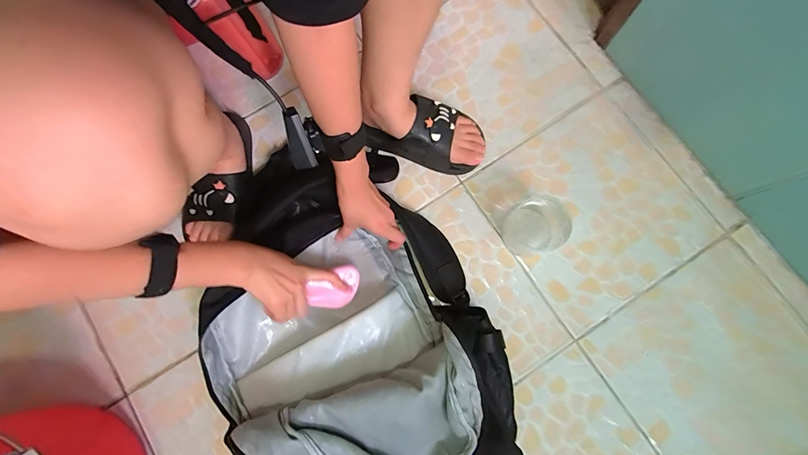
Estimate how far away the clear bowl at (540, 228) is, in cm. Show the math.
Opposite edges: (500, 225), (572, 225)
Real size ~ 10.8 cm
Size in the image = 572 - 500 = 72 px
Focal length ~ 350 px
Depth = focal length * real size / size in the image = 350 * 10.8 / 72 = 52.5 cm
